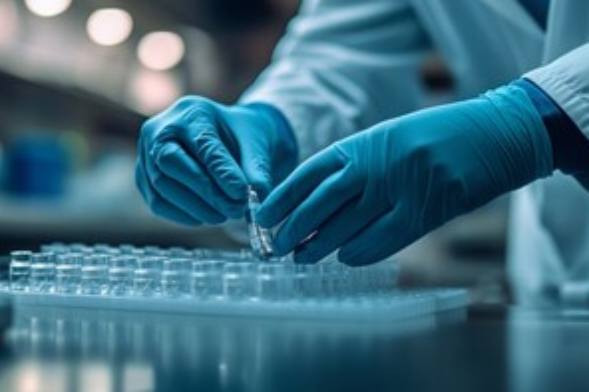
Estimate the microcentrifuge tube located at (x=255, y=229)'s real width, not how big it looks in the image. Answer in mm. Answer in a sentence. The true width of the microcentrifuge tube located at (x=255, y=229) is 14 mm.
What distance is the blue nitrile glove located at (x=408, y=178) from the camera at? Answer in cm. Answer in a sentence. The blue nitrile glove located at (x=408, y=178) sits 96.0 cm from the camera.
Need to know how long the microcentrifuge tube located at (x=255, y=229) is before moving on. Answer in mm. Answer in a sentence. The real-world length of the microcentrifuge tube located at (x=255, y=229) comes to approximately 45 mm.
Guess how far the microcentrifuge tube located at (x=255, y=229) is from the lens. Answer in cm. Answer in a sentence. Seen from the camera, the microcentrifuge tube located at (x=255, y=229) lies at a depth of 95.4 cm.
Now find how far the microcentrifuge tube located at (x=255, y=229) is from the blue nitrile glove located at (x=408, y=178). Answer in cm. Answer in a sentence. The estimated distance from the microcentrifuge tube located at (x=255, y=229) to the blue nitrile glove located at (x=408, y=178) is 10.3 cm.
